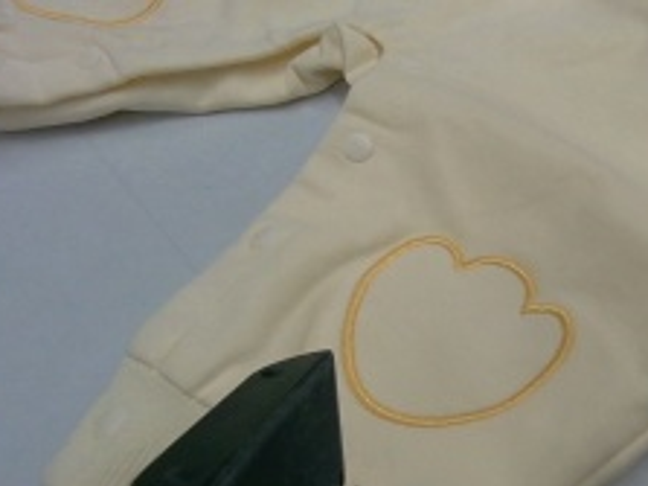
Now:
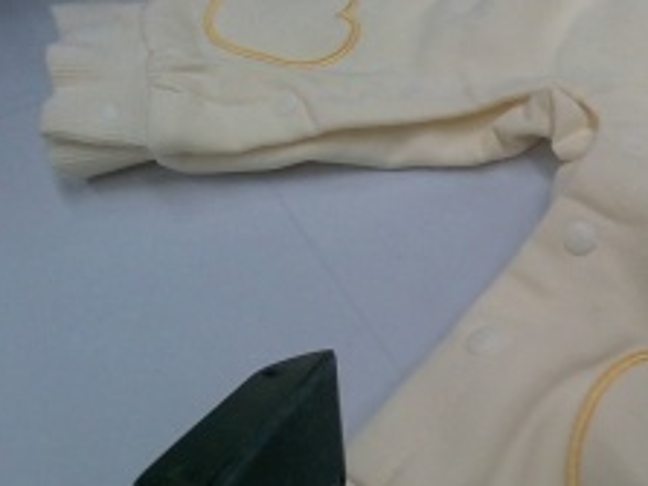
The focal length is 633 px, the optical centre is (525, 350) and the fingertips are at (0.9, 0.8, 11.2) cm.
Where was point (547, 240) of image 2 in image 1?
[330, 151]
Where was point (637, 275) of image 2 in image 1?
[412, 174]
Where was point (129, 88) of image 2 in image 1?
out of view
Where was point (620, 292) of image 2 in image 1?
[395, 189]
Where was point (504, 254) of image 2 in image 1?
[294, 169]
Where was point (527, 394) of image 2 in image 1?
[304, 277]
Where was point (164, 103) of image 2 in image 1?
out of view
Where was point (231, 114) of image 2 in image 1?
[33, 69]
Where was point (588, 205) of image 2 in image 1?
[366, 118]
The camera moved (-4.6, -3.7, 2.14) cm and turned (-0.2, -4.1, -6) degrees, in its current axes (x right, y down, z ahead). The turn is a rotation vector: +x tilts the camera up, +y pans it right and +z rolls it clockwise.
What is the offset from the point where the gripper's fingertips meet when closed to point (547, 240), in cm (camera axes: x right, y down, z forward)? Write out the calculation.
Match in image 1: (330, 151)
Lens distortion: small
Without the rotation = (330, 151) rotated by (0.2, 4.1, 6) degrees = (400, 136)
Parallax in x = 400 - 547 = -147 px
Pixels from centre = 400 - 525 = -125 px
Depth = (focal length * move right - pixels from centre * move ahead) / parallax = (633 * (-4.6) - (-125) * 2.14) / (-147) = (-2911.8 - (-267.5)) / (-147) = -2644.3 / (-147) = 18.0 cm
Right of the camera = (x - centre x) * depth / focal length = (547 - 525) * 18.0 / 633 = 0.6 cm
Down from the camera = (y - centre y) * depth / focal length = (240 - 350) * 18.0 / 633 = -3.1 cm
From the fingertips = (right, down, depth) - fingertips = (0.6, -3.1, 18.0) - (0.9, 0.8, 11.2) = (-0.3, -3.9, 6.8) cm
Between the fingers? no
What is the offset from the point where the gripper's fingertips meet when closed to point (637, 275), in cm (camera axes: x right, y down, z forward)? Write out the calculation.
Match in image 1: (412, 174)
Lens distortion: small
Without the rotation = (412, 174) rotated by (0.2, 4.1, 6) degrees = (477, 165)
Parallax in x = 477 - 637 = -160 px
Pixels from centre = 477 - 525 = -48 px
Depth = (focal length * move right - pixels from centre * move ahead) / parallax = (633 * (-4.6) - (-48) * 2.14) / (-160) = (-2911.8 - (-102.72)) / (-160) = -2809.08 / (-160) = 17.6 cm
Right of the camera = (x - centre x) * depth / focal length = (637 - 525) * 17.6 / 633 = 3.1 cm
Down from the camera = (y - centre y) * depth / focal length = (275 - 350) * 17.6 / 633 = -2.1 cm
From the fingertips = (right, down, depth) - fingertips = (3.1, -2.1, 17.6) - (0.9, 0.8, 11.2) = (2.2, -2.9, 6.4) cm
Between the fingers? no
